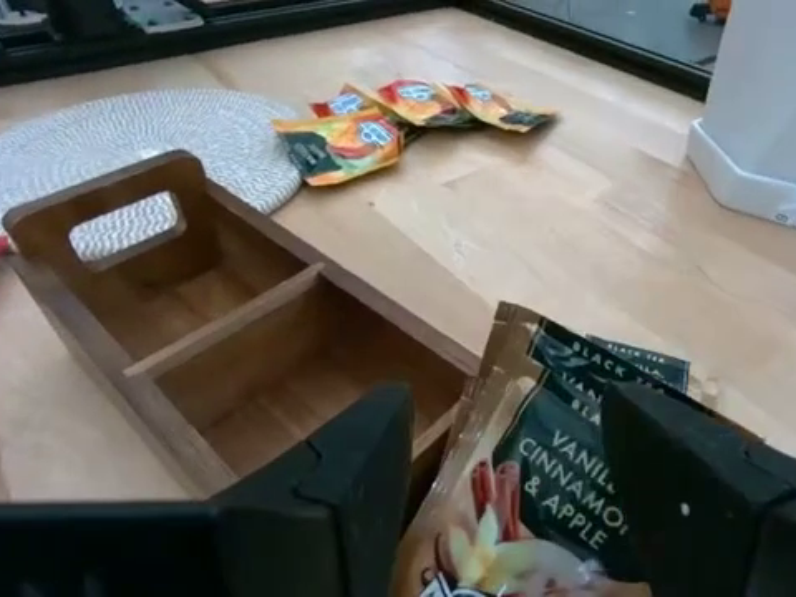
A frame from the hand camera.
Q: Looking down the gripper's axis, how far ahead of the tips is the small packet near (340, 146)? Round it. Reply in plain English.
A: Along where the gripper points, the separation between its tips and the small packet near (340, 146) is 25cm.
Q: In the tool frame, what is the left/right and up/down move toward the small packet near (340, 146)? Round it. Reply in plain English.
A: In the gripper frame, pointing the fingers straight at the small packet near (340, 146) calls for a shift of 8cm to the left and 3cm up.
